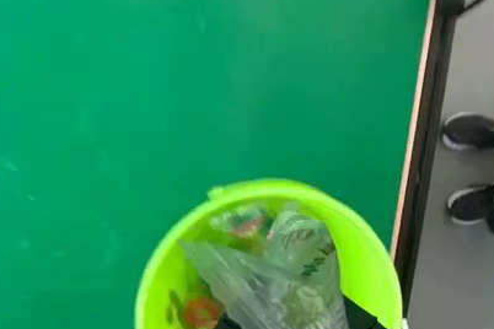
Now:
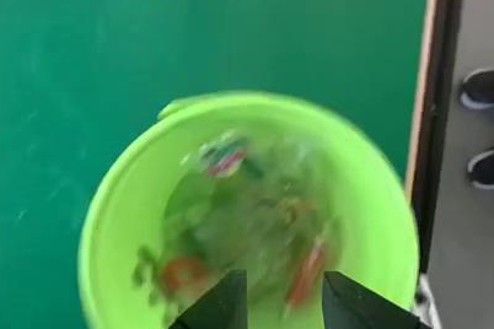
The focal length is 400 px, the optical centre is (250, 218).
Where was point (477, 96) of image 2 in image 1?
[456, 137]
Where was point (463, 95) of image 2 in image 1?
[444, 135]
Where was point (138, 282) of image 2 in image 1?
[169, 320]
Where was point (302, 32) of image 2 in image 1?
[311, 109]
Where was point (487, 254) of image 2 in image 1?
[462, 285]
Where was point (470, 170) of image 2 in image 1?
[449, 206]
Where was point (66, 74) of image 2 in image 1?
[109, 133]
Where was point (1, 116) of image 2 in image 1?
[50, 166]
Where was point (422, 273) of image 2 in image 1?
[402, 315]
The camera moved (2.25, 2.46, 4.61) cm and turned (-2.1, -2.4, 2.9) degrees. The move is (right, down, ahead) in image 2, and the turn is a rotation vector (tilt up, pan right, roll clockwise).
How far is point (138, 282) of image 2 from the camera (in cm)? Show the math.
In image 1: (169, 320)
Lens distortion: small
With the camera's turn undone = (169, 320) rotated by (2.1, 2.4, -2.9) degrees = (192, 307)
Parallax in x = 192 - 138 = 54 px
Pixels from centre = 192 - 250 = -58 px
Depth = (focal length * move right - pixels from centre * move ahead) / parallax = (400 * 2.25 - (-58) * 4.61) / 54 = (900 - (-267.38)) / 54 = 1167.38 / 54 = 21.6 cm
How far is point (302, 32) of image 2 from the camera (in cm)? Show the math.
In image 1: (311, 109)
Lens distortion: small
With the camera's turn undone = (311, 109) rotated by (2.1, 2.4, -2.9) degrees = (323, 89)
Parallax in y = 89 - 32 = 57 px
Pixels from centre = 89 - 218 = -129 px
Depth = (focal length * move down - pixels from centre * move ahead) / parallax = (400 * 2.46 - (-129) * 4.61) / 57 = (984 - (-594.69)) / 57 = 1578.69 / 57 = 27.7 cm
